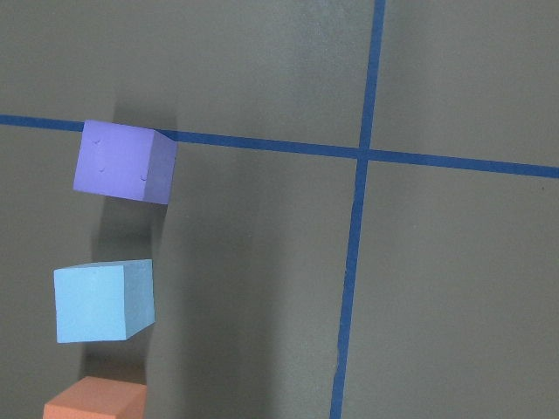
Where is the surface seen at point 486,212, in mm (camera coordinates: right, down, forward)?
(190, 4, 371)

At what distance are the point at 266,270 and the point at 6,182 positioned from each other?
274mm

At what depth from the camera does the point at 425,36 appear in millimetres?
383

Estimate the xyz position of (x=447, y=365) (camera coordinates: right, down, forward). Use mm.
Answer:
(153, 144, 367)

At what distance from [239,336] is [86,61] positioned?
310mm

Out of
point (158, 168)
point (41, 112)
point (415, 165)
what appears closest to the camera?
point (158, 168)

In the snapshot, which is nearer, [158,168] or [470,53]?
[158,168]

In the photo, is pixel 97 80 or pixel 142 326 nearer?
pixel 142 326

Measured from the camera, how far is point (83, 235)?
39.3 centimetres

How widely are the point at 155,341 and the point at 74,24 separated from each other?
32.6cm

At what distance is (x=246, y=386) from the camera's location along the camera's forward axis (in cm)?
37.6

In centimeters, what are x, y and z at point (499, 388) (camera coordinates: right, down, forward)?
(19.8, 16.4, 36.3)

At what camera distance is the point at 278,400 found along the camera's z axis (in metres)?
0.374

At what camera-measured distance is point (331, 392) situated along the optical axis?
37.2cm

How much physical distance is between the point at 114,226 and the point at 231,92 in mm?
173

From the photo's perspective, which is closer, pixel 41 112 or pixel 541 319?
pixel 541 319

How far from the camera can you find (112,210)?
0.392m

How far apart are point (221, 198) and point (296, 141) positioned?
90 millimetres

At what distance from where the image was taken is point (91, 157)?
0.334m

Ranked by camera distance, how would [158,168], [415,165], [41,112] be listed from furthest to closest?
[41,112], [415,165], [158,168]

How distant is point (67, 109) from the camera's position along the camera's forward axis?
1.313 ft

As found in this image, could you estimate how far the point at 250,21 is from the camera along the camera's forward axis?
394 millimetres

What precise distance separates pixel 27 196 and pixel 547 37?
1.715 feet
